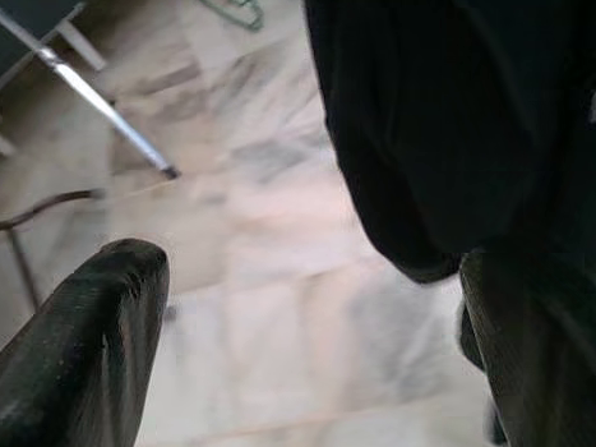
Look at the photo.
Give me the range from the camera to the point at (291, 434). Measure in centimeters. About 78.6 cm
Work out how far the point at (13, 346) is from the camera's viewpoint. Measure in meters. About 0.060 m
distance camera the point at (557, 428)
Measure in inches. About 2.7 in
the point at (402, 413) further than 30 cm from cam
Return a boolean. True
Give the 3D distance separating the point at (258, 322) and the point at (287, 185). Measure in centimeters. About 27.7 cm
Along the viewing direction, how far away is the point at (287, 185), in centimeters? About 100.6 cm
